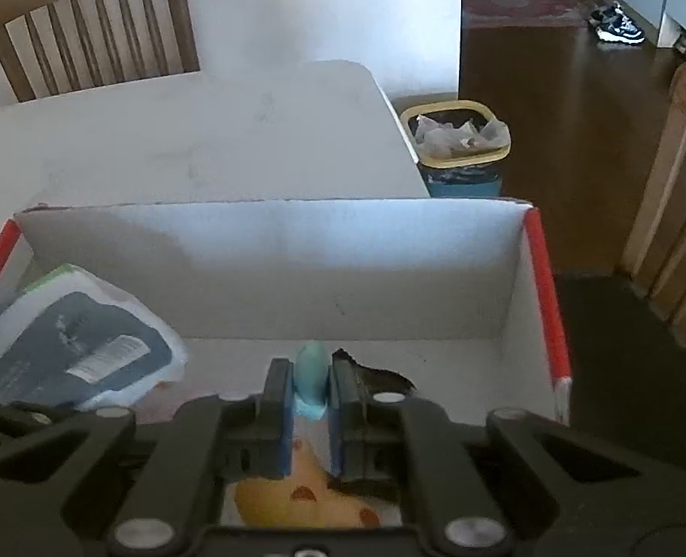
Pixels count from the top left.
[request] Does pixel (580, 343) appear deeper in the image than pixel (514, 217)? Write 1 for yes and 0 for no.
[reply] 1
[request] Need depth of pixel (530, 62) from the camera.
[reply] 80.1 inches.
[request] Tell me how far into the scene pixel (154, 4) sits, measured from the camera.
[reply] 41.5 inches.
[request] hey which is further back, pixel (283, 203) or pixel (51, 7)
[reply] Pixel (51, 7).
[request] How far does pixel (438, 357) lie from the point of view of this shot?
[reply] 12.8 inches.
